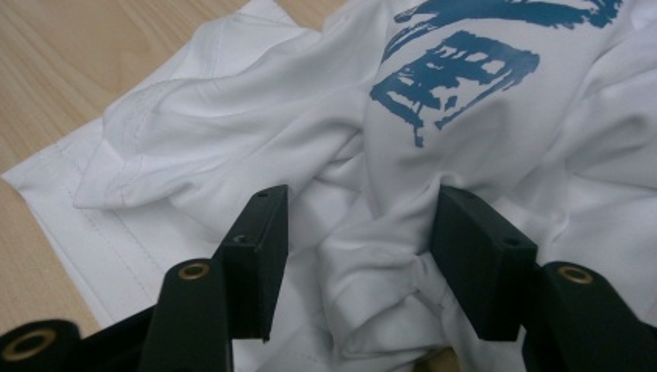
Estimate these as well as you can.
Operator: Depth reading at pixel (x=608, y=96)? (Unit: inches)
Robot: Around 3.2 in.
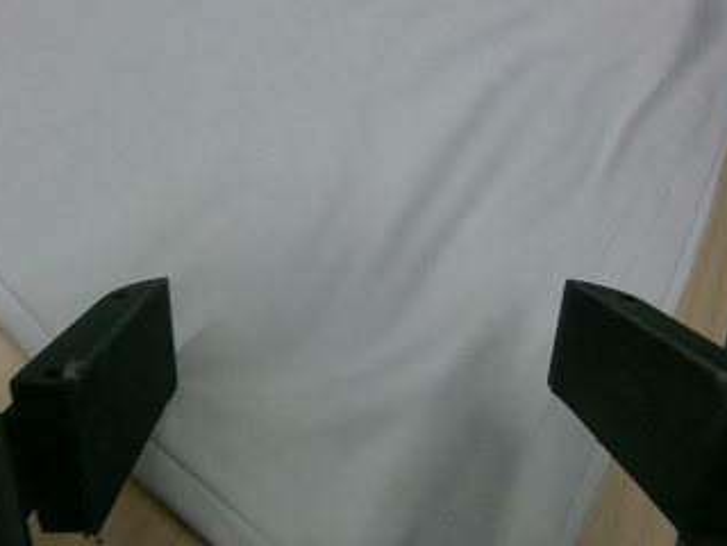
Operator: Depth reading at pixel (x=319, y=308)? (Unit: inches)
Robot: Around 4.7 in.
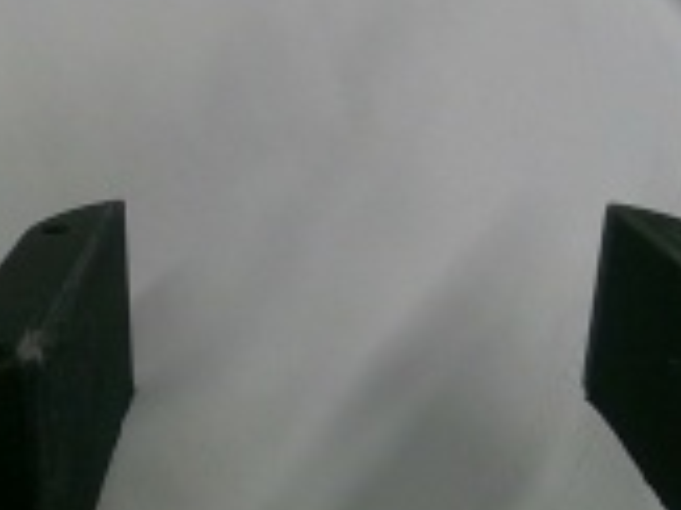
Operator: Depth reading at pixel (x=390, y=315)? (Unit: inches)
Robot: Around 4.9 in.
